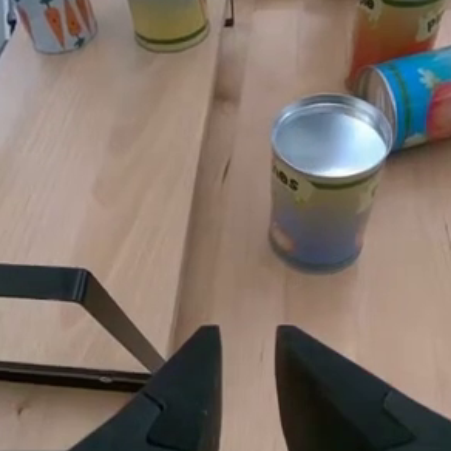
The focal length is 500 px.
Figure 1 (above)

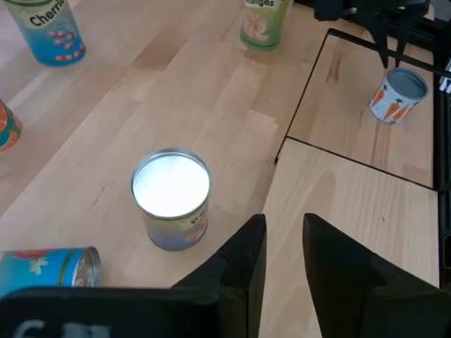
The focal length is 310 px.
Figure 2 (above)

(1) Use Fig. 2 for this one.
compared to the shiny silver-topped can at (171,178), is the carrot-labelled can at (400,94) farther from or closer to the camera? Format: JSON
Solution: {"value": "farther"}
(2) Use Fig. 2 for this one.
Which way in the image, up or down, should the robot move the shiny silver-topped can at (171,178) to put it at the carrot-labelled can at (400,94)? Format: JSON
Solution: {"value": "up"}
